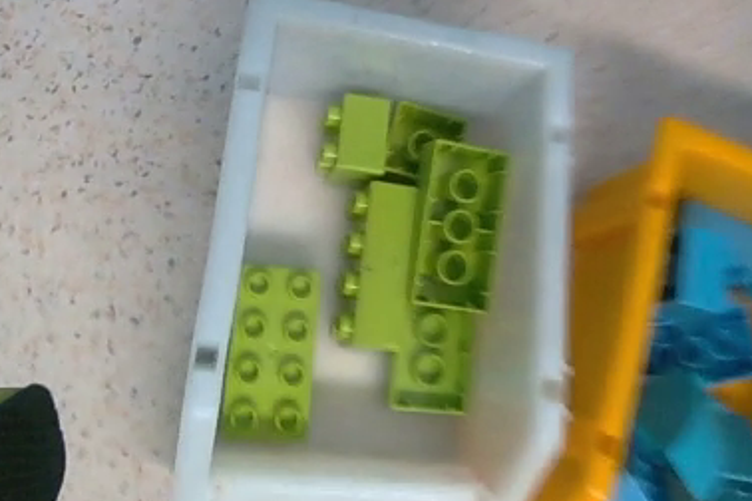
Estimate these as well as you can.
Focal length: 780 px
The lateral move that lines the hand up with the lime green lego located at (277,307) is 5.7cm left.
From where the picture was taken, the lime green lego located at (277,307) is about 29.4cm away.
